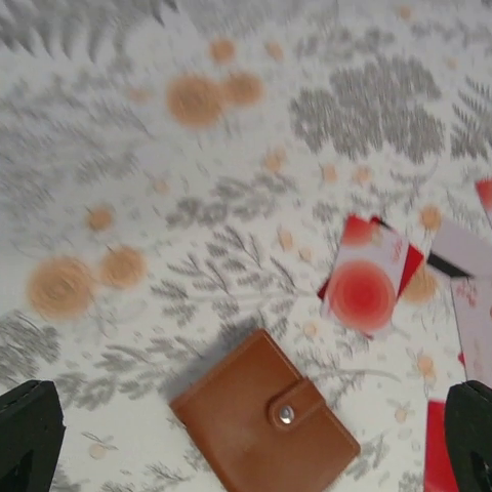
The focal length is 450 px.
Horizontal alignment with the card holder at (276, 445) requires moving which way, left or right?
Right
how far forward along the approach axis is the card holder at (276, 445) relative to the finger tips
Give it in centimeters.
12.7 centimetres
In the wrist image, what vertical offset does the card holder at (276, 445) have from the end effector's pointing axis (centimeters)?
Down 16.0 centimetres
